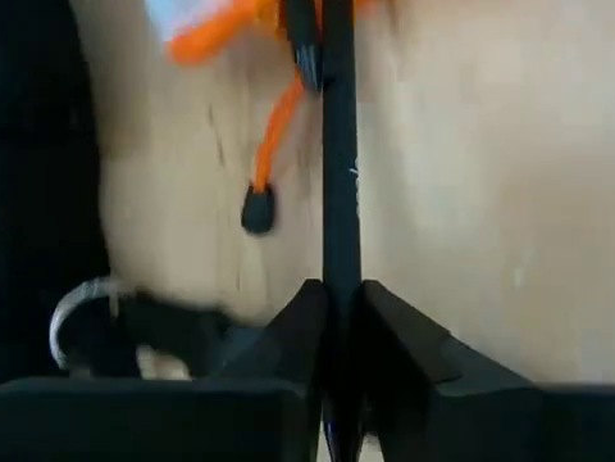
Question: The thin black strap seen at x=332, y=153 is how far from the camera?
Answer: Maybe 10.7cm.

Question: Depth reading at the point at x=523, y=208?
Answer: Its depth is about 12.1cm.

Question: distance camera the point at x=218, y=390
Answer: Its depth is about 3.5cm.

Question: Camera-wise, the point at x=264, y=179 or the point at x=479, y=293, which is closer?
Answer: The point at x=479, y=293 is nearer the lens.

